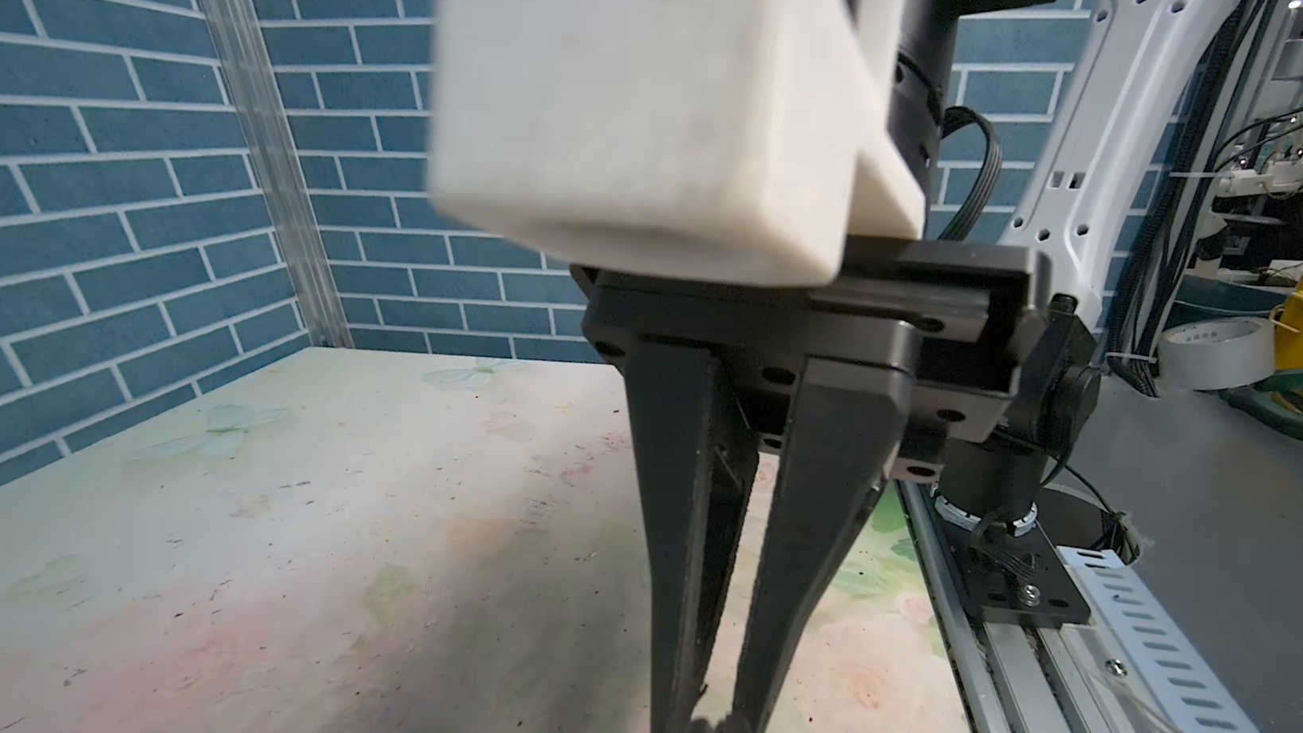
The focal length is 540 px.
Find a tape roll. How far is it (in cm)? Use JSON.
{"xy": [1220, 353], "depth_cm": 56.7}
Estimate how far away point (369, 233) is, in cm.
68.7
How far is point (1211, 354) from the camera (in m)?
0.571
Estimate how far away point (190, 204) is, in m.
0.574
